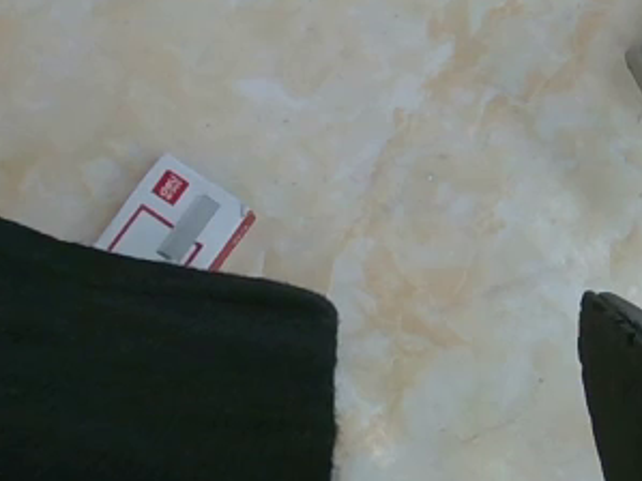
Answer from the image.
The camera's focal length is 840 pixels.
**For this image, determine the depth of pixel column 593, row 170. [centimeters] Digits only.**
30.8

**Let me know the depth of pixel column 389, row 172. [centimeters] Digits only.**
30.7

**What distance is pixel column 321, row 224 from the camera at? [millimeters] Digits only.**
303

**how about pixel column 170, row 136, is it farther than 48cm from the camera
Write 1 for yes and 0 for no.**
0

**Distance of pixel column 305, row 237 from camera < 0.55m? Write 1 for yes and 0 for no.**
1

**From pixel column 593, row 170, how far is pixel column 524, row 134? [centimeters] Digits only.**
2.9

